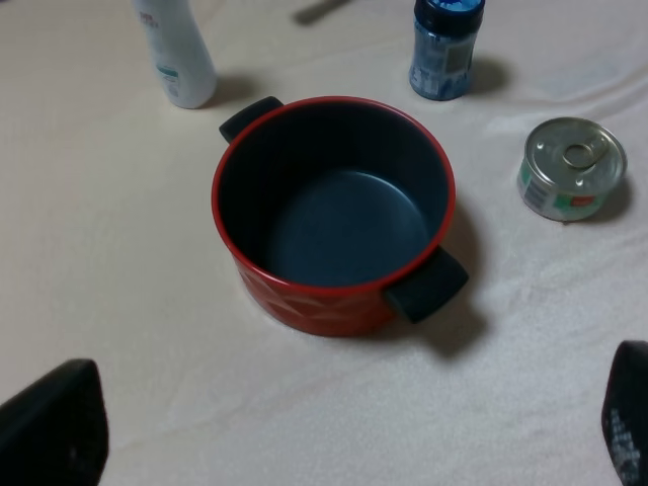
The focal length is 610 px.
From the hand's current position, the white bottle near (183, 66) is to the left.
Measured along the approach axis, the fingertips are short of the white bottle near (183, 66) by 369 millimeters.
